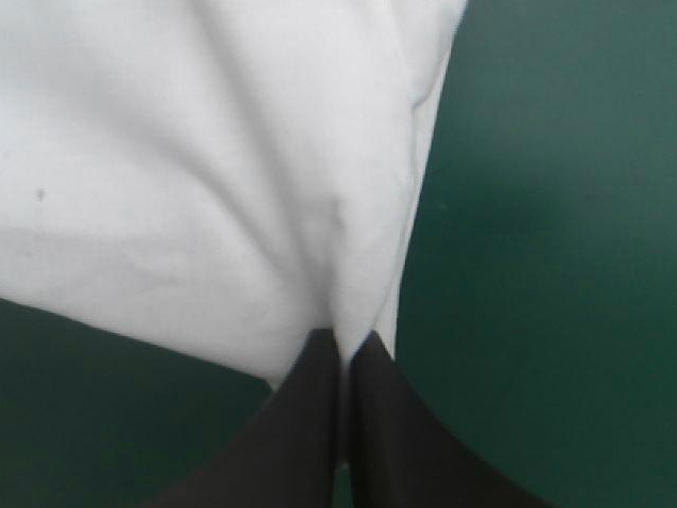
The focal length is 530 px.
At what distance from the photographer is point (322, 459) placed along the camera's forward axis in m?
0.075

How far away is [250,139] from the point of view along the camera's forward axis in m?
0.130

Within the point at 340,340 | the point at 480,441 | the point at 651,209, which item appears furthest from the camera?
the point at 480,441

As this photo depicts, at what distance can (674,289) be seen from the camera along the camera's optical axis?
14.7 centimetres

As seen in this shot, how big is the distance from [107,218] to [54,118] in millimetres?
29

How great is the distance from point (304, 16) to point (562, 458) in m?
0.153

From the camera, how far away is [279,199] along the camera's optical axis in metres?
0.133

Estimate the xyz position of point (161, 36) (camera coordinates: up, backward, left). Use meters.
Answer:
(0.053, -0.126, 0.043)

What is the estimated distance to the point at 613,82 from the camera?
5.07 inches

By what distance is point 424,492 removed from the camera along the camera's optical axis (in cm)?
6.4

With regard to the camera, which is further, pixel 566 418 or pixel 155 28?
pixel 566 418

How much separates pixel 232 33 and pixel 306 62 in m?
0.018

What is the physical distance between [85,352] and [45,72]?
9.0cm

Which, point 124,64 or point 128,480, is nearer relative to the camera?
point 124,64

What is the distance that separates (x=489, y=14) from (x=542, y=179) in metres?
0.044

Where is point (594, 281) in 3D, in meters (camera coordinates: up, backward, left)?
(-0.008, -0.149, -0.071)

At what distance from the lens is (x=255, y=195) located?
0.442 ft

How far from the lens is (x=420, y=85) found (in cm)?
12.6

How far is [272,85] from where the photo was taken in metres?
0.124

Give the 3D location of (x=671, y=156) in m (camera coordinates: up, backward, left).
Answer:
(0.025, -0.134, -0.084)

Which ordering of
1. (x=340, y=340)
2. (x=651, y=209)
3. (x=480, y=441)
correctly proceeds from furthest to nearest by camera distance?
1. (x=480, y=441)
2. (x=651, y=209)
3. (x=340, y=340)

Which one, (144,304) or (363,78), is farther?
(144,304)
